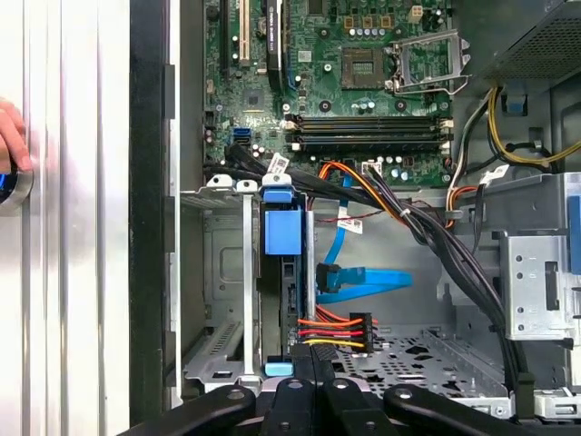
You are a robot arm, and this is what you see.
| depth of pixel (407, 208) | 30 centimeters. |
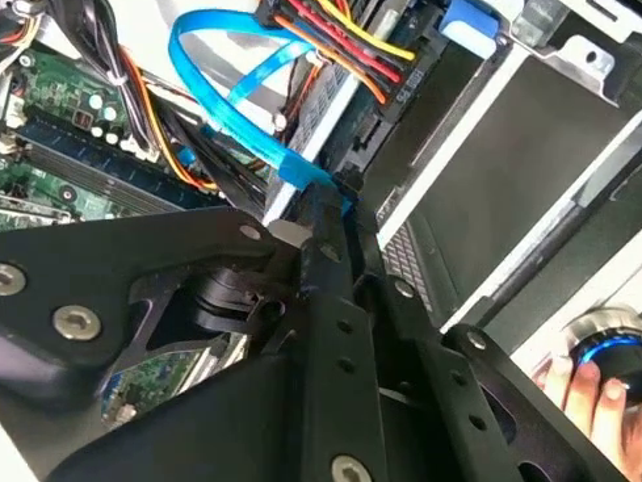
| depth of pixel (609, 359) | 39 centimeters. |
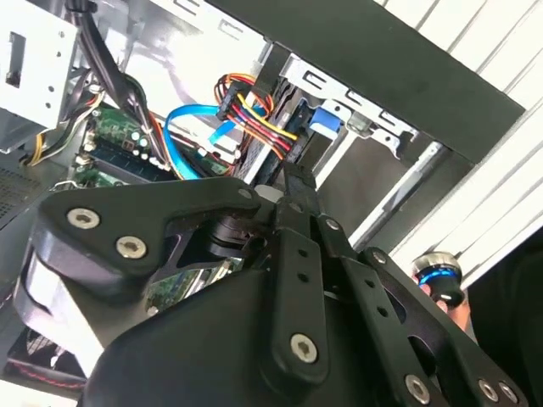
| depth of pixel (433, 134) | 18 centimeters. |
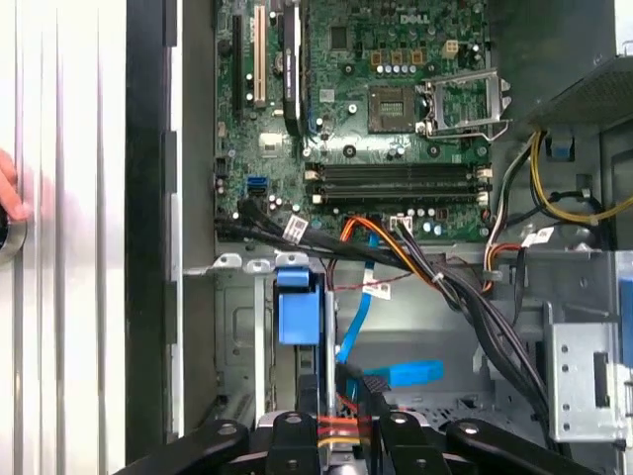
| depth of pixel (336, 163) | 35 centimeters. |
